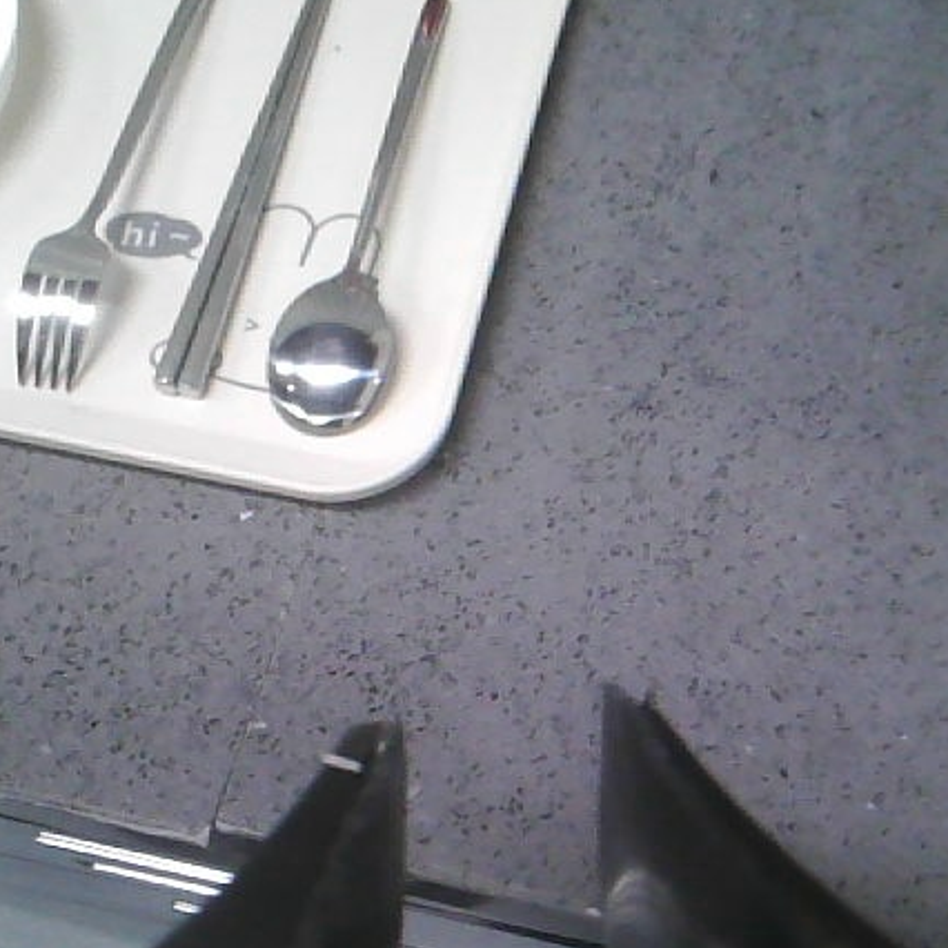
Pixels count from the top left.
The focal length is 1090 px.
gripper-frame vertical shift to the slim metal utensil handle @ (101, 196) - 0.038 m up
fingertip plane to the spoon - 0.230 m
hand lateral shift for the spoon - 0.052 m left
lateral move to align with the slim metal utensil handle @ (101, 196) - 0.129 m left
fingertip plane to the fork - 0.239 m
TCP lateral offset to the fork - 0.133 m left
